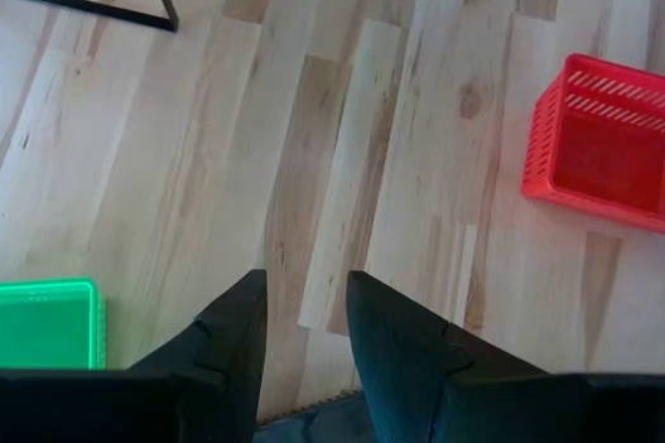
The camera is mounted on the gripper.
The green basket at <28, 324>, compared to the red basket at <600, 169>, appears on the left side in the image.
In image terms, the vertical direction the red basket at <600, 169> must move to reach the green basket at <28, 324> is down.
